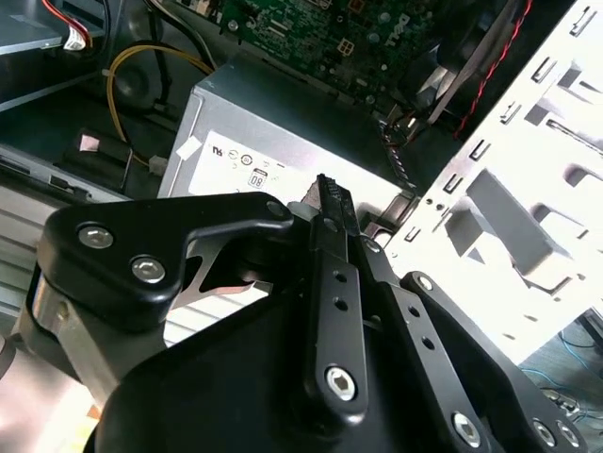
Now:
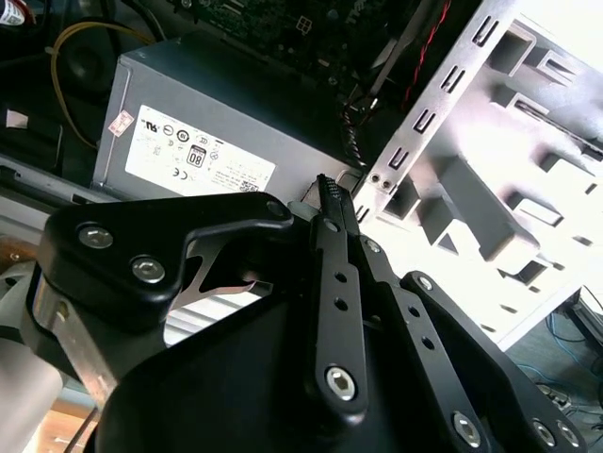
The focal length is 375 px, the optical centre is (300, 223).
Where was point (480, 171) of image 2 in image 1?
[508, 185]
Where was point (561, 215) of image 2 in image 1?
[586, 228]
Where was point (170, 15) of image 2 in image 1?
[215, 36]
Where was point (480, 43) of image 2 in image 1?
[537, 80]
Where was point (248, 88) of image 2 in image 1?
[300, 111]
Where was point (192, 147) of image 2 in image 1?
[254, 170]
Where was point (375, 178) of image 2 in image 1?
[429, 201]
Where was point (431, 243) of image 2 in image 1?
[460, 254]
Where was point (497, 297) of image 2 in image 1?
[520, 307]
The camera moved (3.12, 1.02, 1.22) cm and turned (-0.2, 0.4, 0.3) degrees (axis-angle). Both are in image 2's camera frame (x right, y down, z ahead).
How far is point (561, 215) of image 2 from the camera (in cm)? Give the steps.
In image 1: (586, 228)
Lens distortion: small
Without the rotation = (586, 228) rotated by (0.2, -0.4, -0.3) degrees = (582, 225)
Parallax in x = 582 − 561 = 21 px
Pixels from centre = 582 − 300 = 282 px
Depth = (focal length × move right − pixels from centre × move ahead) / parallax = (375 × 3.12 − 282 × 1.22) / 21 = (1170 − 344.04) / 21 = 825.96 / 21 = 39.3 cm
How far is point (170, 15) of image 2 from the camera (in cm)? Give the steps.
In image 1: (215, 36)
Lens distortion: small
Without the rotation = (215, 36) rotated by (0.2, -0.4, -0.3) degrees = (211, 35)
Parallax in x = 211 − 170 = 41 px
Pixels from centre = 211 − 300 = -89 px
Depth = (focal length × move right − pixels from centre × move ahead) / parallax = (375 × 3.12 − (-89) × 1.22) / 41 = (1170 − (-108.58)) / 41 = 1278.58 / 41 = 31.2 cm
